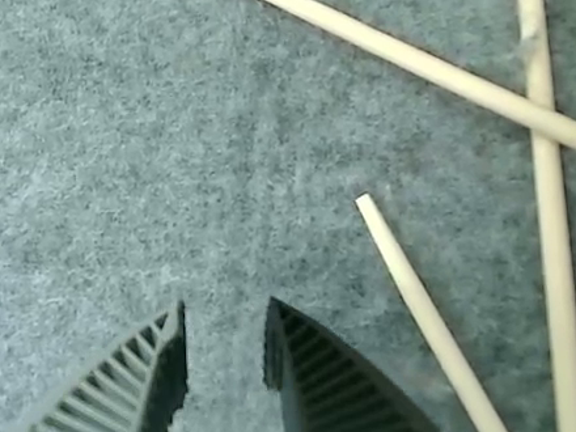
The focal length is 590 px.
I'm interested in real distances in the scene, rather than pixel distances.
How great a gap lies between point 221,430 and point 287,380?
5.5 cm

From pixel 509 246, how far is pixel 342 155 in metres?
0.048

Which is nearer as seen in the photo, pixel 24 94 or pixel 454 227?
pixel 454 227

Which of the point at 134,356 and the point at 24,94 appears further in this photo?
the point at 24,94

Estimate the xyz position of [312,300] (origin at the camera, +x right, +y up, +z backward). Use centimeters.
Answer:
(0.6, -2.2, -15.6)

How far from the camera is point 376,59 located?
0.546 ft

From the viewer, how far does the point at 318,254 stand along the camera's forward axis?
15.8cm

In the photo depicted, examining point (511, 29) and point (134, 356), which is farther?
point (511, 29)

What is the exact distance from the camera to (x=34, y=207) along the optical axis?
174 mm

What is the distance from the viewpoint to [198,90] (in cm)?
17.3

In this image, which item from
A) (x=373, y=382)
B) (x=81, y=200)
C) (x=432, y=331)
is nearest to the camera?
(x=373, y=382)

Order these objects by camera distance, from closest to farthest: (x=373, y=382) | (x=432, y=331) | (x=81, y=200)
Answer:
(x=373, y=382)
(x=432, y=331)
(x=81, y=200)

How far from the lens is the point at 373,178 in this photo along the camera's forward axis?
16.0cm

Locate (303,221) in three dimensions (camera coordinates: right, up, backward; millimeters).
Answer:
(4, -2, -160)

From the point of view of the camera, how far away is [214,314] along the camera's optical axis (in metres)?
0.159

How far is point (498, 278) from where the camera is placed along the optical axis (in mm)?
151

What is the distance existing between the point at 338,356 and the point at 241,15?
110 mm

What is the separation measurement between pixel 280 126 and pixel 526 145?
63 mm

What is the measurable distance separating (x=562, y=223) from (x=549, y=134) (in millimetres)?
22

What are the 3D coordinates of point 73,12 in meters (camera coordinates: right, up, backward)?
(-0.068, 0.065, -0.185)

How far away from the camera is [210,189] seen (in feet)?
0.546

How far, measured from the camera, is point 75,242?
169 mm

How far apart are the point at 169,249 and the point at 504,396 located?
92 millimetres
